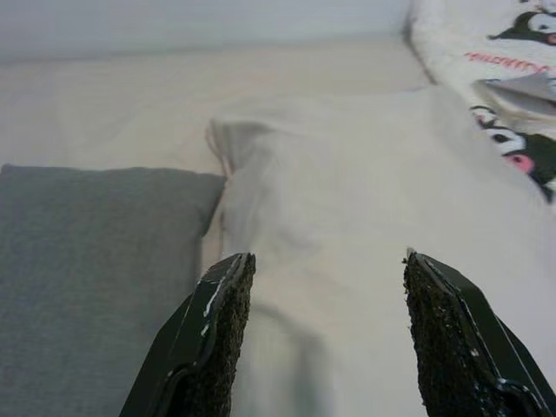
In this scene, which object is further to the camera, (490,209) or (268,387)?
(490,209)

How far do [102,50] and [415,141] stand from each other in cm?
80.1

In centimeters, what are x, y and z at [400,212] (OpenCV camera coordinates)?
(9.6, 0.3, 28.8)

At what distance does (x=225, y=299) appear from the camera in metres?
0.087

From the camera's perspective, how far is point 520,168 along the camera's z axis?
1.602ft

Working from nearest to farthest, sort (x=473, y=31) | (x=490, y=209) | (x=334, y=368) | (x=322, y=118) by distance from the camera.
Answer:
1. (x=334, y=368)
2. (x=490, y=209)
3. (x=322, y=118)
4. (x=473, y=31)

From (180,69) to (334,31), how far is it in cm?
37.1

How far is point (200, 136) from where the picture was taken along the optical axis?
1.945 feet

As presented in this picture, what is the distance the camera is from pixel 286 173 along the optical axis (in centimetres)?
33.5

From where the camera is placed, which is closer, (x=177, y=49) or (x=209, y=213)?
(x=209, y=213)

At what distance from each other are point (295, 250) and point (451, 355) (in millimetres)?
204

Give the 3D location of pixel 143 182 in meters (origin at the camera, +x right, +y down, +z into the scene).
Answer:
(-0.155, -0.030, 0.401)

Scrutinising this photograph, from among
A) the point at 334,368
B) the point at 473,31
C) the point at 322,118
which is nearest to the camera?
the point at 334,368

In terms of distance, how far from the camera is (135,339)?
0.943 feet

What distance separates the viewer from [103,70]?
78.6 centimetres

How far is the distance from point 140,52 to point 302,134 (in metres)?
0.651

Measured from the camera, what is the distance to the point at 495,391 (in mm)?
65

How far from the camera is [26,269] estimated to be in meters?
0.304

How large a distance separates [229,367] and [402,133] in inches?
12.38

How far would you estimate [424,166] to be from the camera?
32.1 centimetres

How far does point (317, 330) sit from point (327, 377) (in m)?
0.029

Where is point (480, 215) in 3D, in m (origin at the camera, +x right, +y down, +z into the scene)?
(0.163, 0.006, 0.292)

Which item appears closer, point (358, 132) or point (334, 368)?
point (334, 368)
